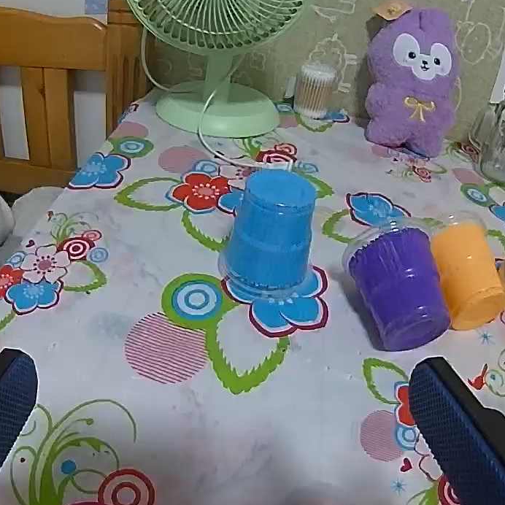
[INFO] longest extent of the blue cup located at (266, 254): 9.7 cm.
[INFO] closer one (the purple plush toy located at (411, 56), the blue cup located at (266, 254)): The blue cup.
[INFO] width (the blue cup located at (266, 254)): 6.1 cm.
